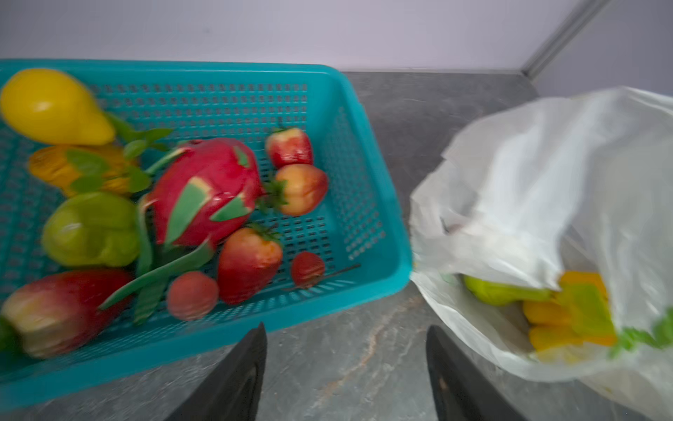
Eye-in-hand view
Query: Does `assert z(the strawberry located at (288, 144)) >= z(the yellow-green fruit located at (59, 111))` pass, with z the distance along the camera's optical axis?
Result: Yes.
Query: If this photo were flipped left-to-right, would the yellow-green fruit located at (59, 111) be to the right or left of the strawberry located at (288, 144)?
Result: Right.
Query: After a horizontal flip of the picture, would the strawberry located at (288, 144) sit further to the right or left than the yellow-green fruit located at (59, 111)?
Result: Left.
